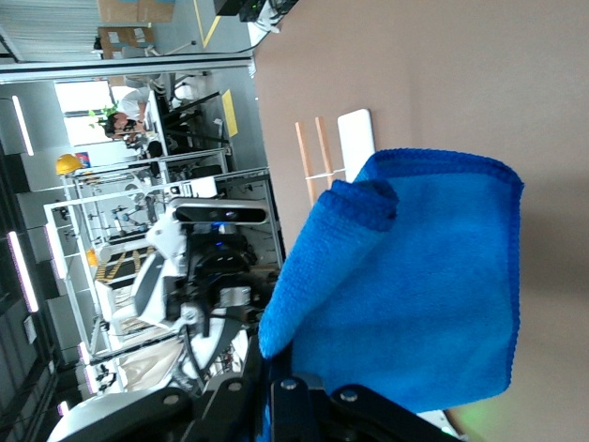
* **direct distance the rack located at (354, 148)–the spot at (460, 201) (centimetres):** 69.3
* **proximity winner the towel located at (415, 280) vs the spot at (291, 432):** spot at (291, 432)
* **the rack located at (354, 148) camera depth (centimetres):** 81.9
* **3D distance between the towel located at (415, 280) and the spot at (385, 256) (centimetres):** 1.6
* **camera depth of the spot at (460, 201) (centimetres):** 14.6
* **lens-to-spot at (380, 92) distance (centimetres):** 71.7
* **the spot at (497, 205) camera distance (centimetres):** 14.6
